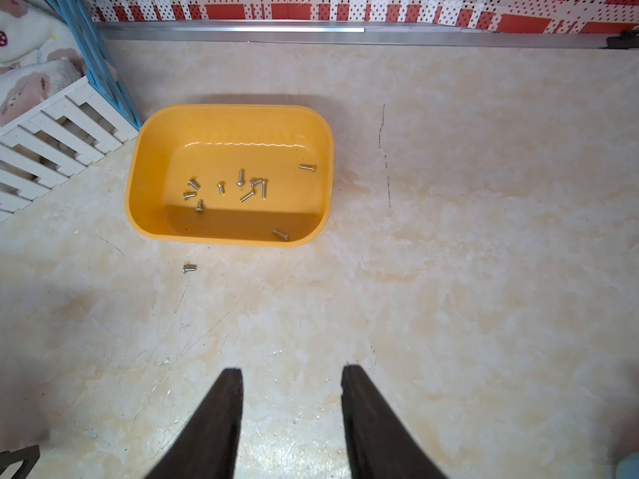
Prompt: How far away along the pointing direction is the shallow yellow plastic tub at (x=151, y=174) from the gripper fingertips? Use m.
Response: 0.290

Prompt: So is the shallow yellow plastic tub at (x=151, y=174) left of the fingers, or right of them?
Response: left

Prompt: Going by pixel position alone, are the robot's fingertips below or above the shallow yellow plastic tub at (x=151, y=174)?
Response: below

